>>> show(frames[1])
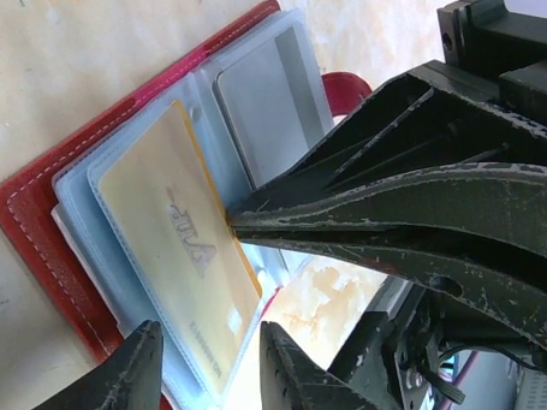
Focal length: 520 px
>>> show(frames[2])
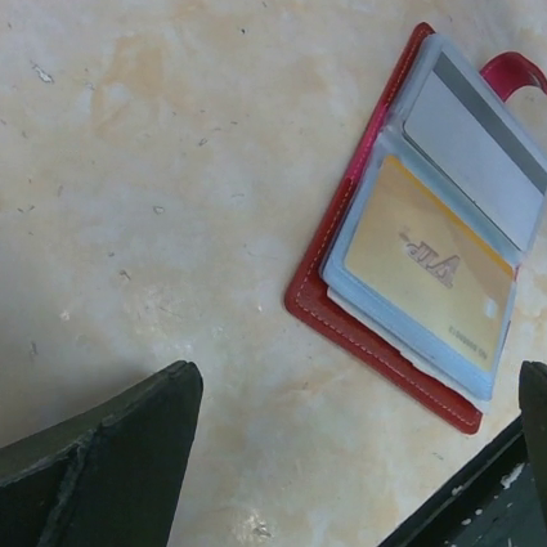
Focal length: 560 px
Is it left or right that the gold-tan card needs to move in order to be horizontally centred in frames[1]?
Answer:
Right
